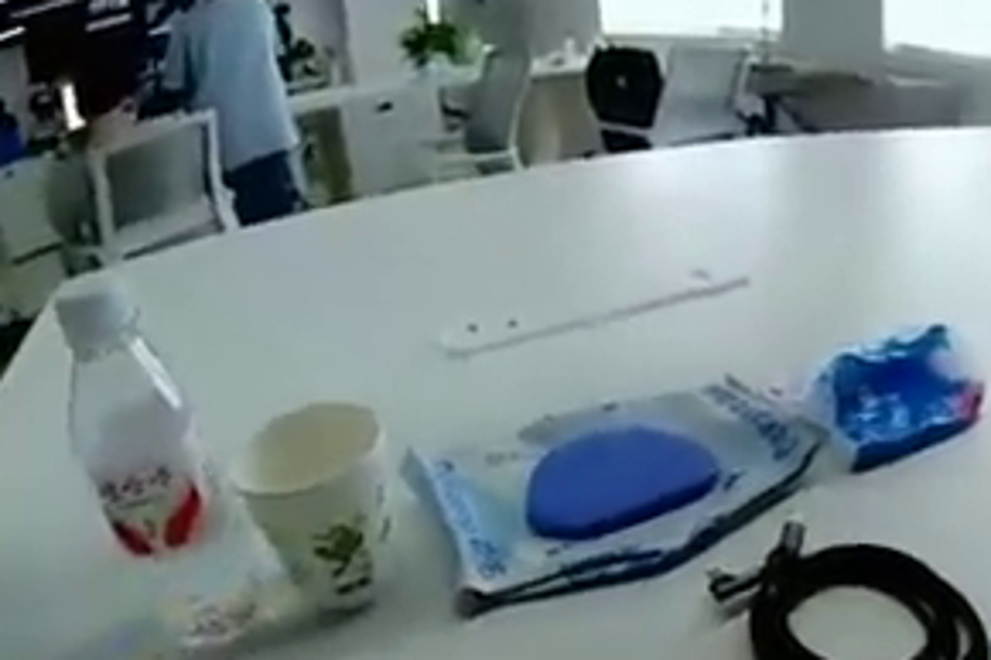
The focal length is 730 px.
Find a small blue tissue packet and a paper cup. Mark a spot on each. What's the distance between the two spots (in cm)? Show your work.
Small blue tissue packet: at (903, 391), depth ≈ 43.7 cm
Paper cup: at (333, 490), depth ≈ 29.1 cm
Difference in the image plane ≈ 32.9 cm
Depth difference = 43.7 - 29.1 = 14.6 cm
Distance = √(difference in the image plane² + depth difference²) = √(32.9² + 14.6²) = 36.0 cm
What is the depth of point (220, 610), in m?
0.300
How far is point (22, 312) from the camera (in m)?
2.521
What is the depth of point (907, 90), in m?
2.140
